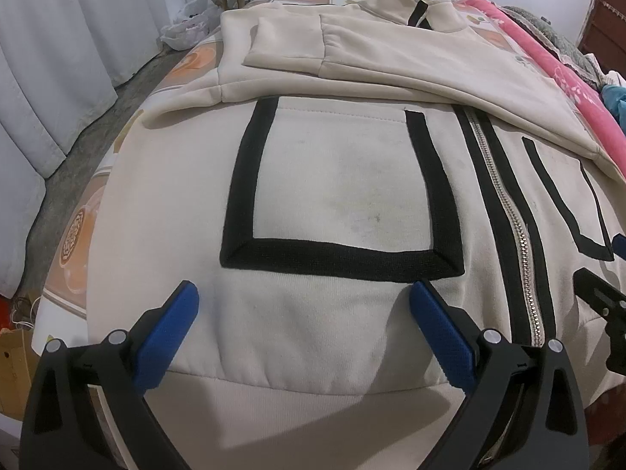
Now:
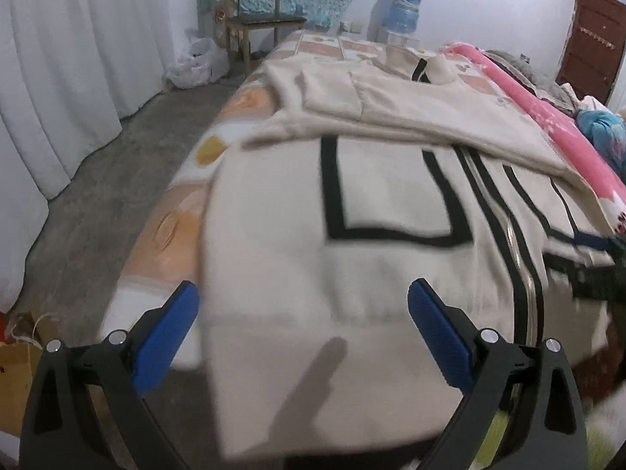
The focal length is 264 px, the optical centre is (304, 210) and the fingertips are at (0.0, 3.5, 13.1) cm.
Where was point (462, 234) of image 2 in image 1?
[449, 251]
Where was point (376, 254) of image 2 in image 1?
[289, 284]
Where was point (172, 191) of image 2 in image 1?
[88, 184]
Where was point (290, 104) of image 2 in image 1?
[227, 60]
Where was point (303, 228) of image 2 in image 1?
[198, 237]
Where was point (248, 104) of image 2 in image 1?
[190, 66]
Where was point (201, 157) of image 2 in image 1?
[119, 138]
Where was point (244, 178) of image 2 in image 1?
[142, 165]
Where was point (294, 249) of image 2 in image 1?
[183, 267]
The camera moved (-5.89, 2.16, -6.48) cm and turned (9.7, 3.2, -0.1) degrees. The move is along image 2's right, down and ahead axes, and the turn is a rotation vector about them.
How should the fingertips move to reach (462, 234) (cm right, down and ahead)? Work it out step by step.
Match in image 1: (449, 251)
Lens distortion: significant, but it mostly cancels in the depth
Corrected for the turn = (449, 251) rotated by (-9.7, -3.2, 0.1) degrees = (436, 297)
Parallax in y = 297 - 234 = 63 px
Pixels from centre = 297 - 210 = 87 px
Depth = (focal length * move down - pixels from centre * move ahead) / parallax = (264 * 2.16 - 87 * (-6.48)) / 63 = (570.24 - (-563.76)) / 63 = 1134 / 63 = 18.0 cm
Right of the camera ≈ 12.5 cm
Down from the camera ≈ 1.9 cm
From the fingertips = (right, down, depth) - fingertips = (12.5, 1.9, 18.0) - (0.0, 3.5, 13.1) = (12.5, -1.6, 4.9) cm
Between the fingers? no
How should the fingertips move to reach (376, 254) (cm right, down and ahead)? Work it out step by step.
Match in image 1: (289, 284)
Lens distortion: small
Corrected for the turn = (289, 284) rotated by (-9.7, -3.2, 0.1) degrees = (272, 336)
Parallax in x = 272 - 376 = -104 px
Pixels from centre = 272 - 304 = -32 px
Depth = (focal length * move right - pixels from centre * move ahead) / parallax = (264 * (-5.89) - (-32) * (-6.48)) / (-104) = (-1554.96 - 207.36) / (-104) = -1762.32 / (-104) = 16.9 cm
Right of the camera ≈ 4.8 cm
Down from the camera ≈ 2.9 cm
From the fingertips = (right, down, depth) - fingertips = (4.8, 2.9, 16.9) - (0.0, 3.5, 13.1) = (4.8, -0.6, 3.8) cm
Between the fingers? no
